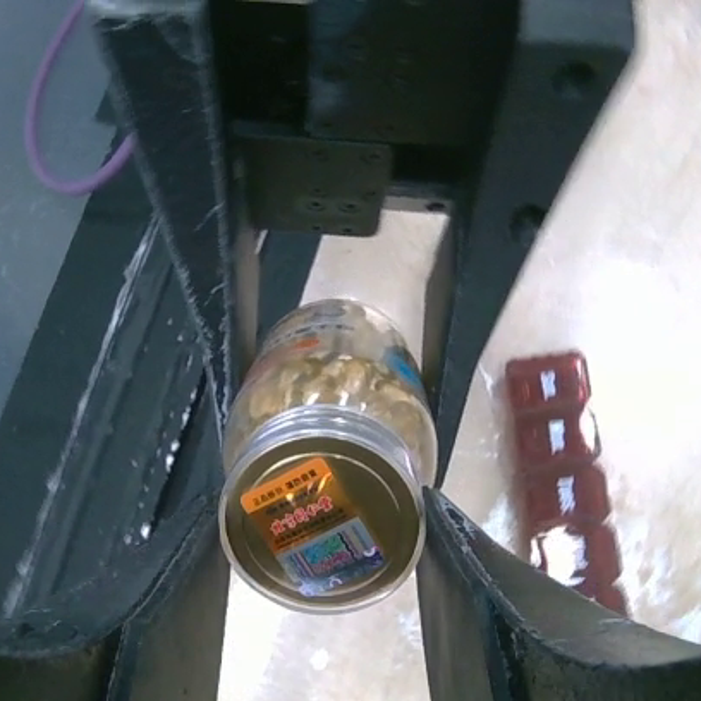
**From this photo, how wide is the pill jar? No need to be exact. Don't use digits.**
Five centimetres

